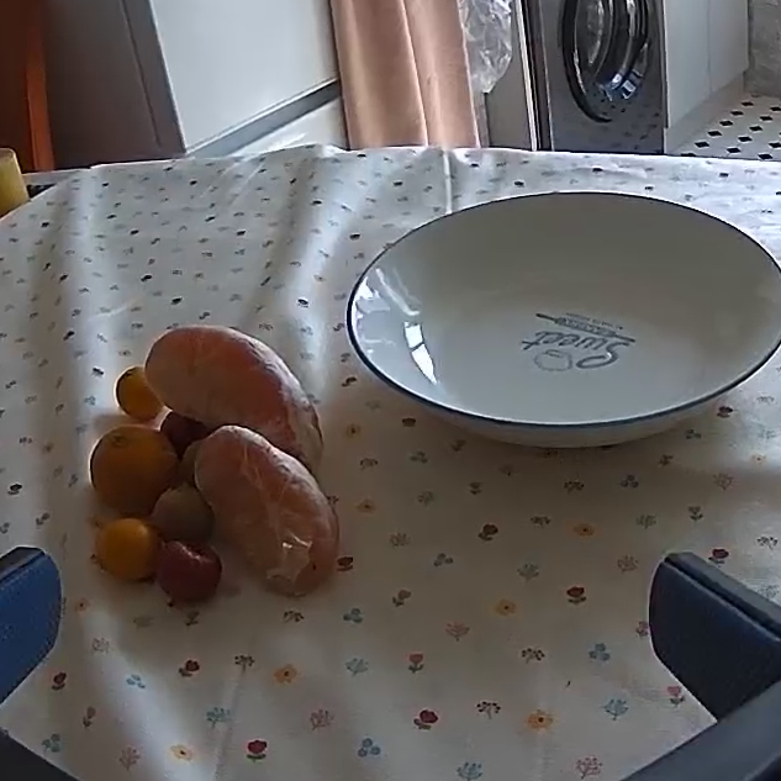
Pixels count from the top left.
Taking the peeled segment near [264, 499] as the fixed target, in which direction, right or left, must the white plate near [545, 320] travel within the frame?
Left
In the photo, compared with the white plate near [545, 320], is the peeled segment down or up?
Down
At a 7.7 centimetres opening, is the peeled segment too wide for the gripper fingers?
Nope
